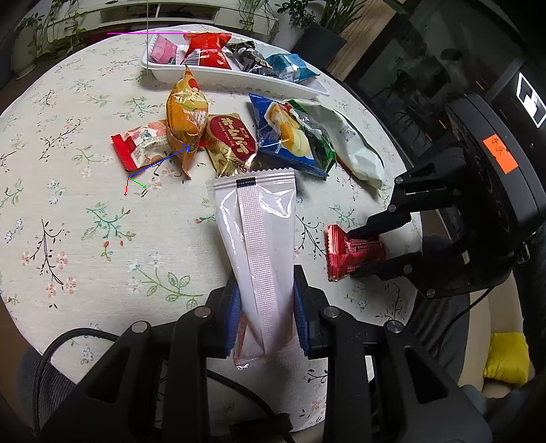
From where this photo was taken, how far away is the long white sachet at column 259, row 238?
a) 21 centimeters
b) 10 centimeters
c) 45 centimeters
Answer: b) 10 centimeters
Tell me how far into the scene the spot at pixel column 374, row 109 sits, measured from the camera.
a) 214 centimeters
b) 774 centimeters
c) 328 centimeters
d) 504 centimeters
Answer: a) 214 centimeters
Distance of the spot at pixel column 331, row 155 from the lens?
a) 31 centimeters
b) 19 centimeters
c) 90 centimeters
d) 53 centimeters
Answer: b) 19 centimeters
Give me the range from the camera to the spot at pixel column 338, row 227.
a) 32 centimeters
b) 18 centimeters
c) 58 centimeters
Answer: b) 18 centimeters
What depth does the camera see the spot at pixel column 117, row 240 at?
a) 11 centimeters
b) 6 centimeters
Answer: a) 11 centimeters
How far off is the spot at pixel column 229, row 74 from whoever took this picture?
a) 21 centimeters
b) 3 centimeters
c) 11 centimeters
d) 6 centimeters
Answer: a) 21 centimeters
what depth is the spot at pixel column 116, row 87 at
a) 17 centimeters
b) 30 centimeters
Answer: a) 17 centimeters
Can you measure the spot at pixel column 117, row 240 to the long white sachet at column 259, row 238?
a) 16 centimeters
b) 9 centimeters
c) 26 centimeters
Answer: b) 9 centimeters
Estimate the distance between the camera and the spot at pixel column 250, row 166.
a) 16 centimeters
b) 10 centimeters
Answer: a) 16 centimeters
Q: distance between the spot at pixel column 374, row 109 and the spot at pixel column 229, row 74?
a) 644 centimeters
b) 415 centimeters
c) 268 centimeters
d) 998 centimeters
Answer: c) 268 centimeters
